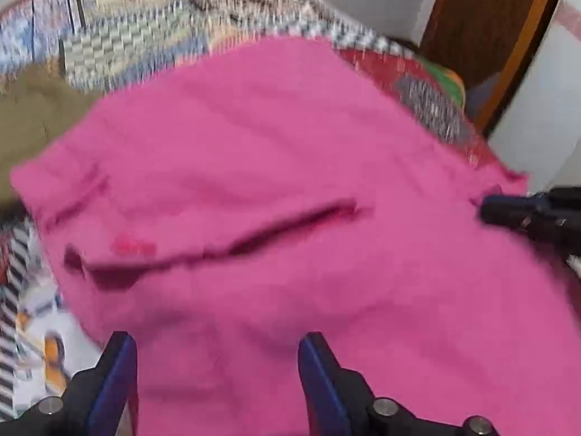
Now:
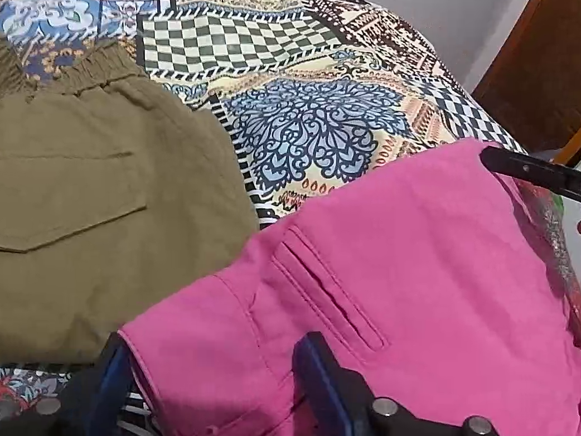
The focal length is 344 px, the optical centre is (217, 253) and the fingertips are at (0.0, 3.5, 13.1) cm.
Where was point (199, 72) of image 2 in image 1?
[103, 67]
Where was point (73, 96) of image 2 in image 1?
[13, 101]
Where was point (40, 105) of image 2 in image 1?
out of view
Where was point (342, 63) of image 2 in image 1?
[191, 28]
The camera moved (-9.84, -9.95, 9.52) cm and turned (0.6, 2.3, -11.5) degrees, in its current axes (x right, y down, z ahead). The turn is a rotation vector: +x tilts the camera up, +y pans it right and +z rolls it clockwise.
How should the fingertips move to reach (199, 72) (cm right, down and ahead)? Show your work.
Match in image 1: (103, 67)
Lens distortion: too large to triangulate
Depth ≈ 29.0 cm
Right of the camera ≈ -1.7 cm
Down from the camera ≈ -17.0 cm
From the fingertips = (right, down, depth) − fingertips = (-1.7, -17.0, 29.0) − (0.0, 3.5, 13.1) = (-1.7, -20.5, 15.9) cm
Between the fingers? no
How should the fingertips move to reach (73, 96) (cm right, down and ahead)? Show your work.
Match in image 1: (13, 101)
Lens distortion: too large to triangulate
Depth ≈ 18.2 cm
Right of the camera ≈ -8.8 cm
Down from the camera ≈ -9.6 cm
From the fingertips = (right, down, depth) − fingertips = (-8.8, -9.6, 18.2) − (0.0, 3.5, 13.1) = (-8.8, -13.1, 5.1) cm
Between the fingers? no
